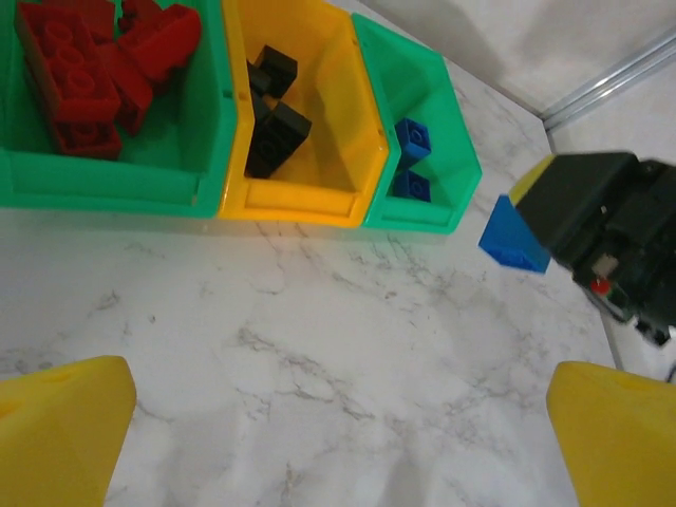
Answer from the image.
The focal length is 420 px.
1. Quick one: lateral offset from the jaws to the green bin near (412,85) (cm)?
right by 7.1
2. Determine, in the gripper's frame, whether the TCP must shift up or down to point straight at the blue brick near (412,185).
down
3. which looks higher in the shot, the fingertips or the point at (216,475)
the fingertips
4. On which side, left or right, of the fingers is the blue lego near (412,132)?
right
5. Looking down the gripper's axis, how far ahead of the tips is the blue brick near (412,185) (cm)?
32.0
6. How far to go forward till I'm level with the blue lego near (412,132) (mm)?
343
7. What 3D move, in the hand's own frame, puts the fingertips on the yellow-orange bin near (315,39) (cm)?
left by 2.5, up by 5.7, forward by 33.1
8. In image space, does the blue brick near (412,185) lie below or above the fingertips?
above
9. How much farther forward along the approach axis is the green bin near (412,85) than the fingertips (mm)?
394
